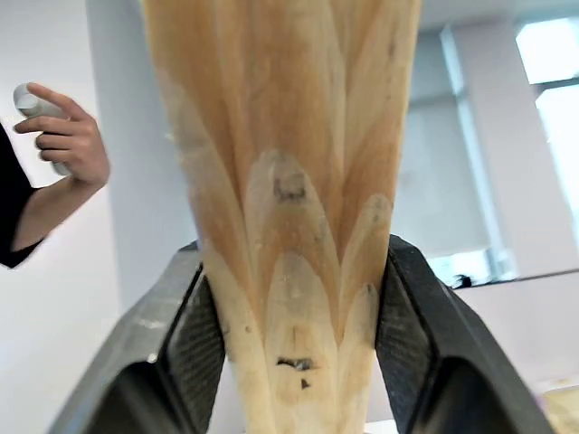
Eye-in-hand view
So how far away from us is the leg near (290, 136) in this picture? Looks like 53 mm.
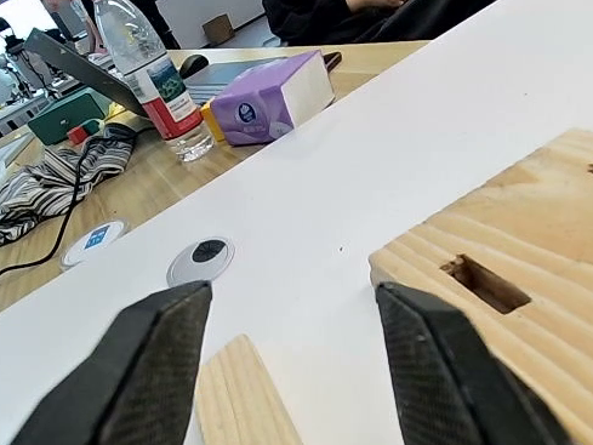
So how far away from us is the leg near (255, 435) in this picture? Looks like 143 mm.
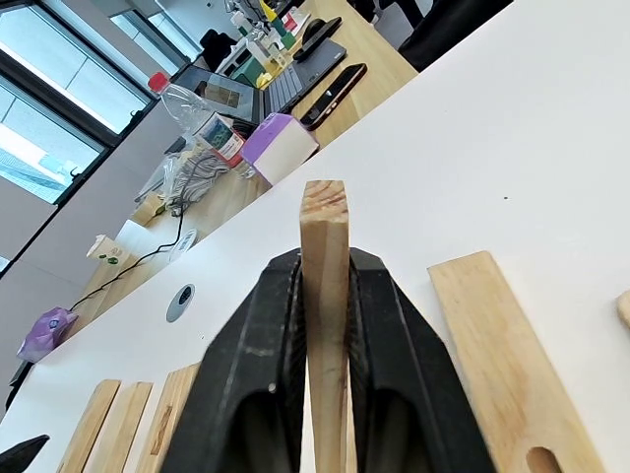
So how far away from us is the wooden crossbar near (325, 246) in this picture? Looks like 75 mm.
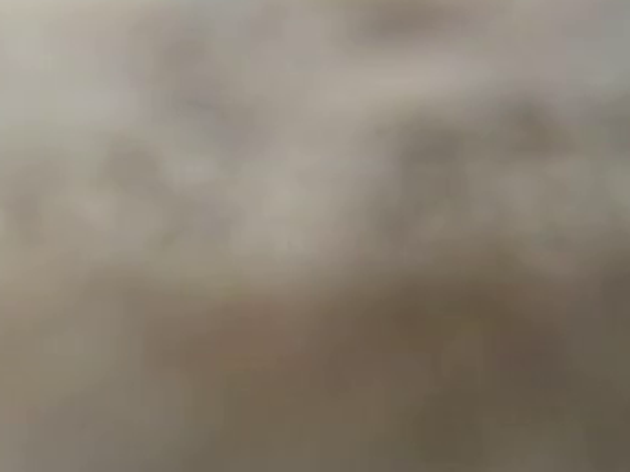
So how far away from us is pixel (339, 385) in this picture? Looks like 48 mm.
